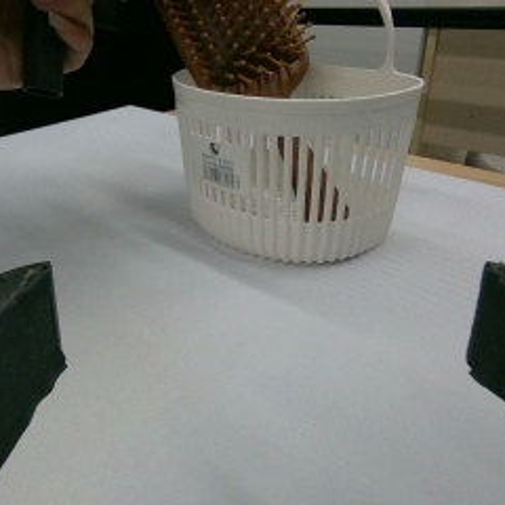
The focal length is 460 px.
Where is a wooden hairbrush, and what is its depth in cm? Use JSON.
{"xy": [240, 36], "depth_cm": 28.7}
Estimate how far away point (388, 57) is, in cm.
28.2
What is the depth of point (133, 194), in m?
0.393
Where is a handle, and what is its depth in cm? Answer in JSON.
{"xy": [41, 43], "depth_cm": 27.2}
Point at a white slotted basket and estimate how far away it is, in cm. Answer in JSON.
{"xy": [295, 160], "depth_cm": 25.0}
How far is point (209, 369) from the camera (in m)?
0.211
